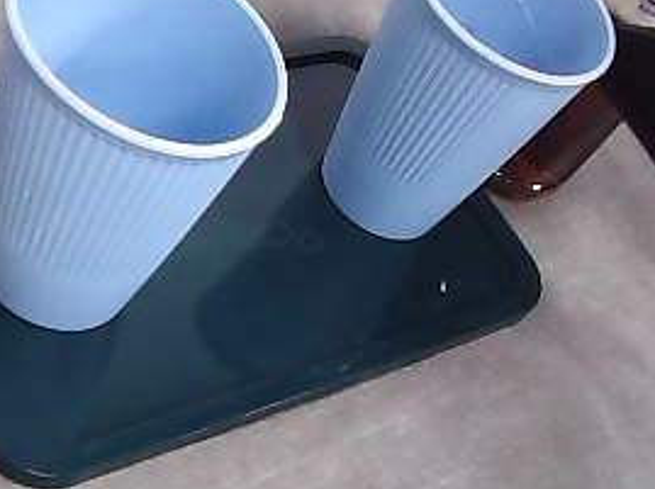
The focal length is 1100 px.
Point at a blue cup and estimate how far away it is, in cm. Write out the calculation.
Location: (473, 108)
Opposite edges: (388, 12), (515, 150)
Span in the image = sqrt((515 - 388)^2 + (150 - 12)^2) = 188 px
Actual span ≈ 7.1 cm
Distance from the camera = focal length * actual span / span in the image = 1100 * 7.1 / 188 = 41.5 cm
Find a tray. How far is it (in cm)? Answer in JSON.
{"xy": [278, 307], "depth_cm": 42.9}
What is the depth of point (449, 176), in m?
0.437
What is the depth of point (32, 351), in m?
0.373
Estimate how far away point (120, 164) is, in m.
0.300
